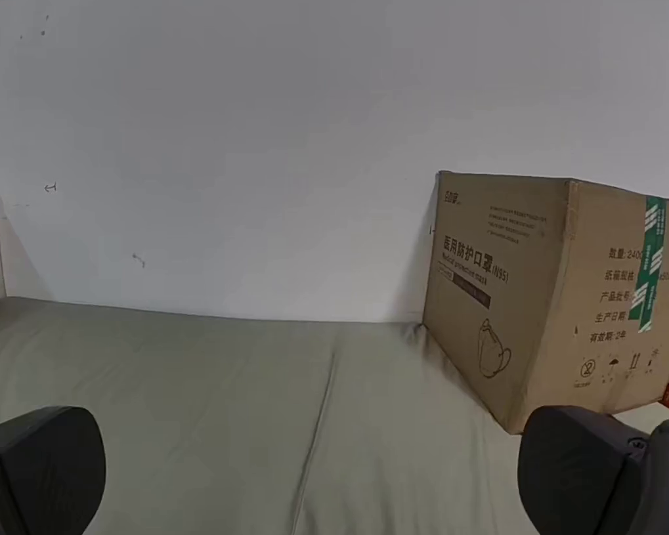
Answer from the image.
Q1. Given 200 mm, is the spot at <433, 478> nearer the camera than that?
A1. nope

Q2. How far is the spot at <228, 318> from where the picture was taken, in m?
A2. Around 1.116 m.

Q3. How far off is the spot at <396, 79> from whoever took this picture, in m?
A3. It's about 1.026 m away.

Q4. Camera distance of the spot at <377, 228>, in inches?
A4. Roughly 44.8 in.

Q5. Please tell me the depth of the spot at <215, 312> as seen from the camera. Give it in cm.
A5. Estimated at 113.4 cm.

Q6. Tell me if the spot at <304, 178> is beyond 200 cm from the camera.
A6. nope

